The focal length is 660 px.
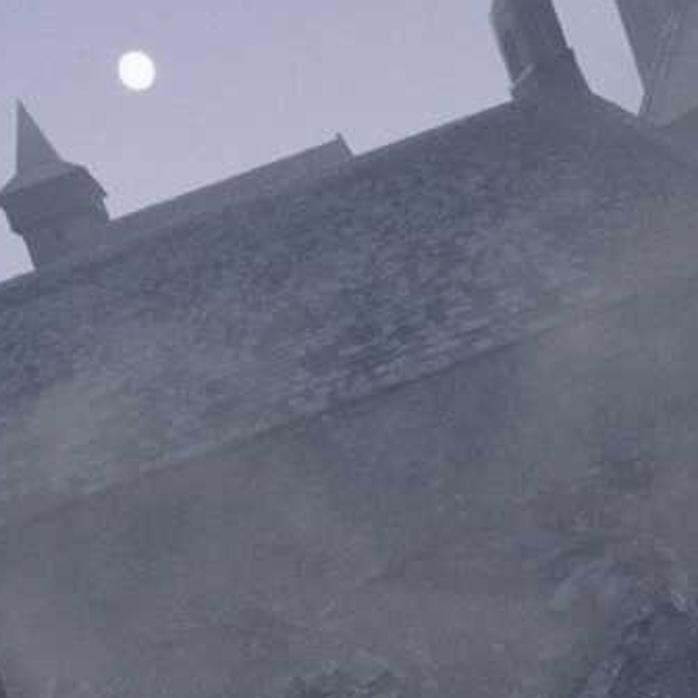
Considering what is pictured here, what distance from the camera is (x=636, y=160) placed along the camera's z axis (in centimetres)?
1747

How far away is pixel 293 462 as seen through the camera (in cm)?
1351

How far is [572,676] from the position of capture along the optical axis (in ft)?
21.0

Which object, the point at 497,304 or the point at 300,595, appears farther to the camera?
the point at 497,304

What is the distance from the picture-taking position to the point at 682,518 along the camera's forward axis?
8890 millimetres

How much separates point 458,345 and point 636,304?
387 cm

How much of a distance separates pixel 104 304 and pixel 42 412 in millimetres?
3839

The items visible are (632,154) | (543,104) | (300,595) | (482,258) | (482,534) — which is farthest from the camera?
(543,104)

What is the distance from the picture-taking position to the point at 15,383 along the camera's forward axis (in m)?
15.8

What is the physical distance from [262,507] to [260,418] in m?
1.82

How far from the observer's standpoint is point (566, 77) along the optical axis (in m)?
20.1

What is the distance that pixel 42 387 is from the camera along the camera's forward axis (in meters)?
15.5

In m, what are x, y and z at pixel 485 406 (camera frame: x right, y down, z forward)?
(2.77, 1.19, 13.98)

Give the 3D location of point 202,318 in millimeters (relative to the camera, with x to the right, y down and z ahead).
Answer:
(-3642, -732, 16150)

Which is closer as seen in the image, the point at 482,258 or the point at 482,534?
the point at 482,534

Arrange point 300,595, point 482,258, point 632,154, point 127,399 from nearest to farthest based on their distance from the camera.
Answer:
point 300,595, point 127,399, point 482,258, point 632,154

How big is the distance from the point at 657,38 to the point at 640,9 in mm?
1447

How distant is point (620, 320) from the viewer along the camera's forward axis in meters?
14.3

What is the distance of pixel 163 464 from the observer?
13.1 meters

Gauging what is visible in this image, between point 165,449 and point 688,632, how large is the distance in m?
9.79

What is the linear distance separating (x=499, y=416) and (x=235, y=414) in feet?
18.0

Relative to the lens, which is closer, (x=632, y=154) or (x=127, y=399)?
(x=127, y=399)

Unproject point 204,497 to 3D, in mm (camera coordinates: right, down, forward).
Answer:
(-2970, 3030, 13303)
